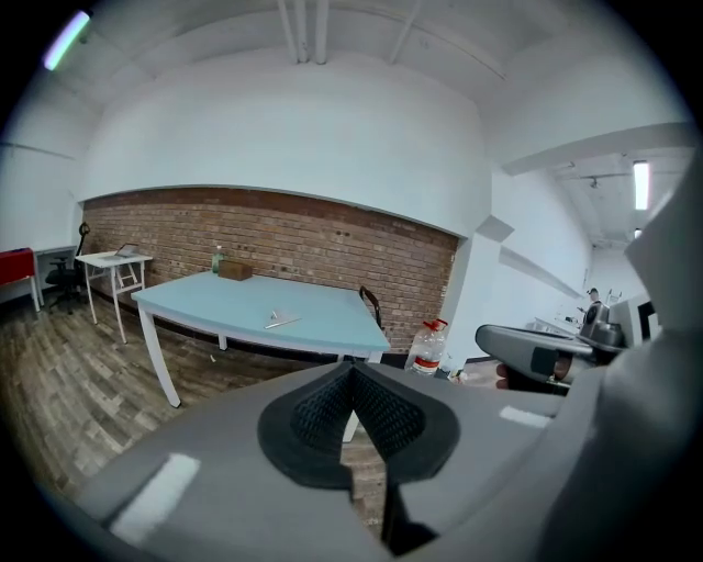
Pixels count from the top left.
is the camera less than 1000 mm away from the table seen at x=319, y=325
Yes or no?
yes
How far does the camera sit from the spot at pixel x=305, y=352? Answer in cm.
about 141.3 cm
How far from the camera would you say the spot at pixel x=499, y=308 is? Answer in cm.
about 148.2 cm
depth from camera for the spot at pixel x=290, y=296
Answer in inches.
about 35.7 in
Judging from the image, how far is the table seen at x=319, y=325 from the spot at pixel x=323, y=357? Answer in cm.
about 97.3 cm
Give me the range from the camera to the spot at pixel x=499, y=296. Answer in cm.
about 145.1 cm
